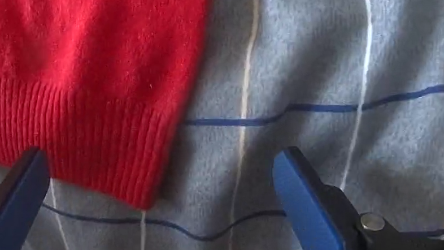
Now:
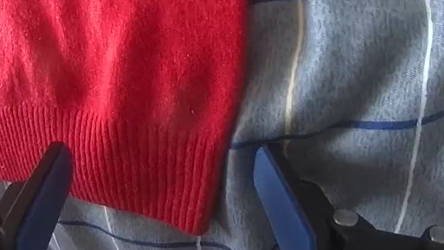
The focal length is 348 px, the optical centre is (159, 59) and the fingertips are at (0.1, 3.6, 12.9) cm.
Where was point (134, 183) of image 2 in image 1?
[86, 155]
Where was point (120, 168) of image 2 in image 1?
[74, 139]
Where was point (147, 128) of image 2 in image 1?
[106, 100]
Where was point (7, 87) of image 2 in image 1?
out of view
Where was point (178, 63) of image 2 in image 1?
[142, 40]
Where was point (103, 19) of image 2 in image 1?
out of view
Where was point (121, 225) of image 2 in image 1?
[67, 200]
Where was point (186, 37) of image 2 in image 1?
[152, 18]
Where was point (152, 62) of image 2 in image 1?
[117, 38]
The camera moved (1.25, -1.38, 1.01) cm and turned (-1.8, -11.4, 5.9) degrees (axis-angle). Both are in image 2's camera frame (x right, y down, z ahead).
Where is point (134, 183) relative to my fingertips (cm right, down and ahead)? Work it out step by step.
Match in image 1: (86, 155)
Lens distortion: small
Without the rotation = (86, 155) rotated by (1.8, 11.4, -5.9) degrees = (166, 145)
Disparity in y = 145 − 183 = -38 px
Pixels from centre = 145 − 59 = 86 px
Depth = (focal length × move down − pixels from centre × move ahead) ÷ disparity = (348 × (-1.38) − 86 × 1.01) ÷ (-38) = (-480.24 − 86.86) ÷ (-38) = -567.1 ÷ (-38) = 14.9 cm
Right of the camera ≈ -1.2 cm
Down from the camera ≈ 5.5 cm
Offset = (right, down, depth) − fingertips = (-1.2, 5.5, 14.9) − (0.1, 3.6, 12.9) = (-1.3, 1.9, 2.0) cm
Would the fingertips close on that exact spot? no
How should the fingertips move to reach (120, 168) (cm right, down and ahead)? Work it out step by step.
Match in image 1: (74, 139)
Lens distortion: small
Without the rotation = (74, 139) rotated by (1.8, 11.4, -5.9) degrees = (153, 130)
Disparity in y = 130 − 168 = -38 px
Pixels from centre = 130 − 59 = 71 px
Depth = (focal length × move down − pixels from centre × move ahead) ÷ disparity = (348 × (-1.38) − 71 × 1.01) ÷ (-38) = (-480.24 − 71.71) ÷ (-38) = -551.95 ÷ (-38) = 14.5 cm
Right of the camera ≈ -1.7 cm
Down from the camera ≈ 4.7 cm
Offset = (right, down, depth) − fingertips = (-1.7, 4.7, 14.5) − (0.1, 3.6, 12.9) = (-1.8, 1.1, 1.6) cm
Would the fingertips close on that exact spot? maybe
